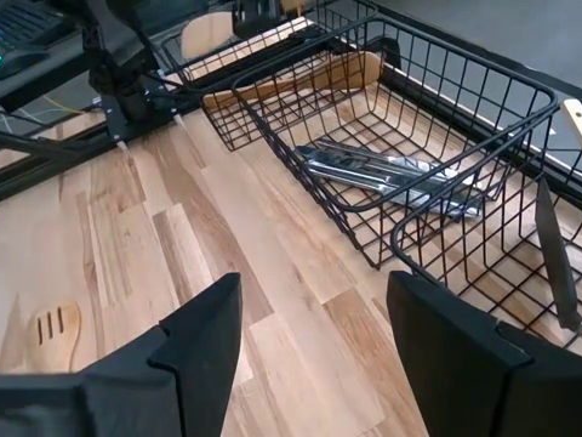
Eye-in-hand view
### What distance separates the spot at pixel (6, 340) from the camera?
45.0 cm.

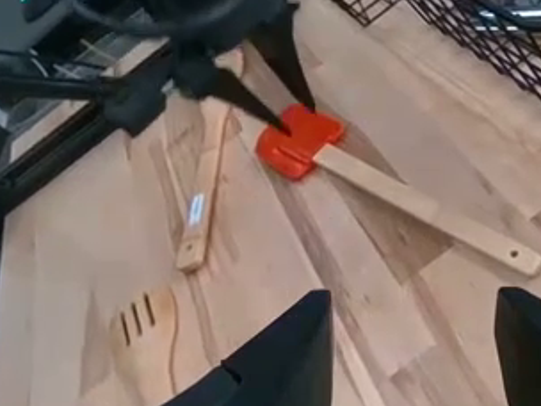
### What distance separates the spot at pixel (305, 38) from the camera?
61.7 cm.

